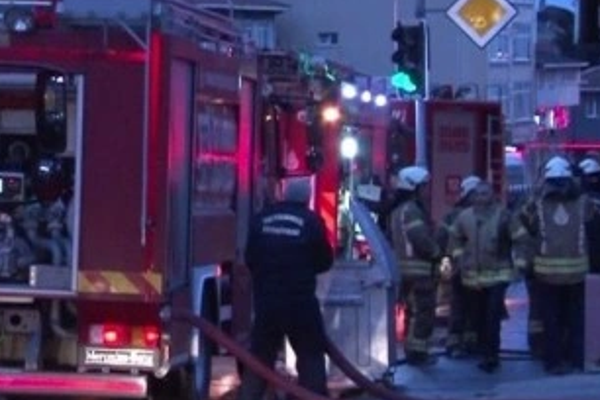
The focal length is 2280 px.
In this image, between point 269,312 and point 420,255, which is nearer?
point 269,312

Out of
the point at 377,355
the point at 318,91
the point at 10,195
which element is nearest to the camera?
the point at 10,195

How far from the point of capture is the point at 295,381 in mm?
15784

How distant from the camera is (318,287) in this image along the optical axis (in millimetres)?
18341

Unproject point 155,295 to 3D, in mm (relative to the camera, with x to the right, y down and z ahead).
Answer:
(-976, 645, 15395)

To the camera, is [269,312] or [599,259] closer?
[269,312]

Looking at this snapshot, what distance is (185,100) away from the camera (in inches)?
635

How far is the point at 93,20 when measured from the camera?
608 inches

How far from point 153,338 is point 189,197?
4.05 ft

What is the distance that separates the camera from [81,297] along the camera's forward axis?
1545cm

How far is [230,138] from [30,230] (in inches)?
109

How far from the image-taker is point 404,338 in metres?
21.3

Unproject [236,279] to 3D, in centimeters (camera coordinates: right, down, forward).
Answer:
(-51, 64, 1829)

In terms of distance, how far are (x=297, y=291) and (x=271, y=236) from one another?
0.42m

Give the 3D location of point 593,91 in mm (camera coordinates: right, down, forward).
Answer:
(7522, -2795, 59012)

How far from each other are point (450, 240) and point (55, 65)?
644cm

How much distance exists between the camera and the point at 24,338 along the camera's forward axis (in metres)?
15.6

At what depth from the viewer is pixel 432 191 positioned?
29.2m

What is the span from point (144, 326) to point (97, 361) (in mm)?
407

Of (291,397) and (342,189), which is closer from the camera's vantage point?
(291,397)

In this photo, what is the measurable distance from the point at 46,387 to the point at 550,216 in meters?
5.68

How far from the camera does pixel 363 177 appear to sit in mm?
27333

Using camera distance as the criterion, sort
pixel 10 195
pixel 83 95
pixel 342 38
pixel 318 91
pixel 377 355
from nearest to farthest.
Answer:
pixel 10 195
pixel 83 95
pixel 377 355
pixel 318 91
pixel 342 38
